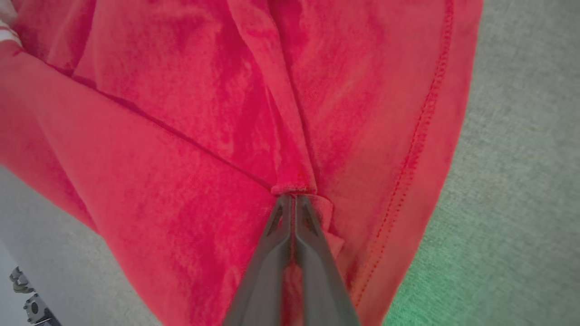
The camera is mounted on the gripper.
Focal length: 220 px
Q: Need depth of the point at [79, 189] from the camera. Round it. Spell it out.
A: twelve centimetres
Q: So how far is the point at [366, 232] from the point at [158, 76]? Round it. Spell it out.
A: twelve centimetres
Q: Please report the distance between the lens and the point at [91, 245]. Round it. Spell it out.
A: thirteen centimetres
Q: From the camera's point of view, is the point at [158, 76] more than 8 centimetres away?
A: yes
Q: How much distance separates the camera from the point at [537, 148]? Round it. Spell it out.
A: eight centimetres
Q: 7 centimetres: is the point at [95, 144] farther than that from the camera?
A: yes
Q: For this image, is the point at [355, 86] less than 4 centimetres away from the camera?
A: no
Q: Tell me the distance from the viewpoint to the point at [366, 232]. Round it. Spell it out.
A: nine centimetres
